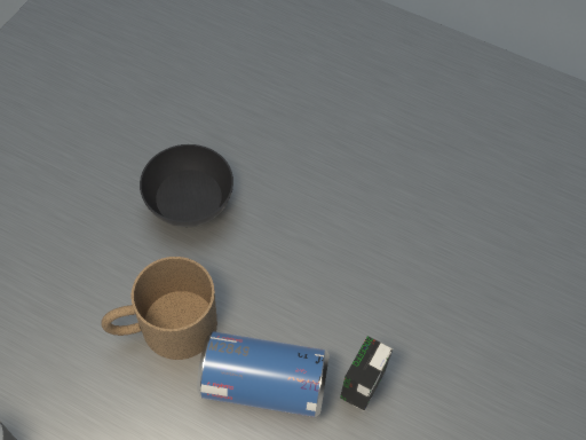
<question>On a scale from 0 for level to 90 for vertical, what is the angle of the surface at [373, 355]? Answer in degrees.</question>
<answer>0</answer>
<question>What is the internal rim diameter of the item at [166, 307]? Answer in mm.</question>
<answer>77</answer>
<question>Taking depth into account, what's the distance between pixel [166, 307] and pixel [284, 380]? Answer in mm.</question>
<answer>172</answer>
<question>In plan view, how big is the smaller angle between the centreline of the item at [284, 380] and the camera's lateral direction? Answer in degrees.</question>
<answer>9</answer>
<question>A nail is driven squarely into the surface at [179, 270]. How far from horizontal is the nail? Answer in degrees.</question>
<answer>1</answer>
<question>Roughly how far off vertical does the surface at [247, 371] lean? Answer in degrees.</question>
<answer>69</answer>
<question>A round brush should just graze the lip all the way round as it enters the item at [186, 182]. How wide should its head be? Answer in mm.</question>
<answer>101</answer>
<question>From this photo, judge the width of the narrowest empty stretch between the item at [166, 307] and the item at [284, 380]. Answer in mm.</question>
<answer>5</answer>
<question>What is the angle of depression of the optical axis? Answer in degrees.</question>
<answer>59</answer>
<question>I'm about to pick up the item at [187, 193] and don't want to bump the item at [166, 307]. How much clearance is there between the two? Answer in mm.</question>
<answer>65</answer>
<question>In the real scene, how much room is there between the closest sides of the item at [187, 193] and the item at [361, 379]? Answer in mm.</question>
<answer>221</answer>
